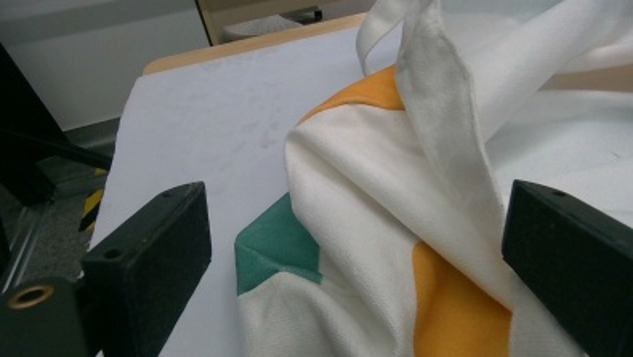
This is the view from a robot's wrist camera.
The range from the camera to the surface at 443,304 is 13.6 cm.
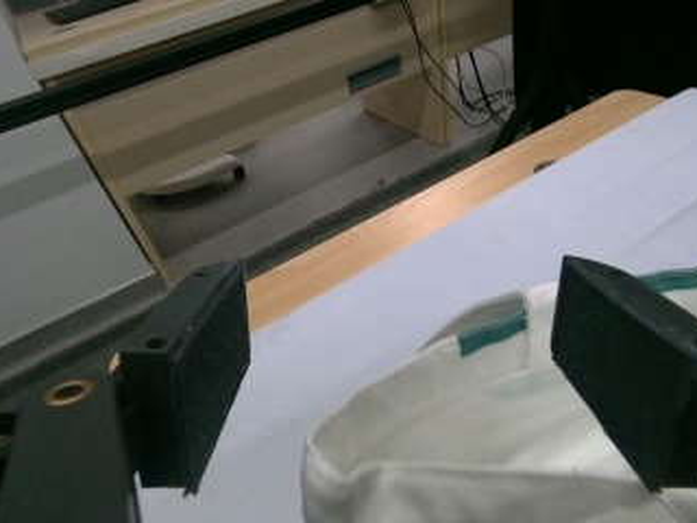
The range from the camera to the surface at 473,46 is 167.2 cm.
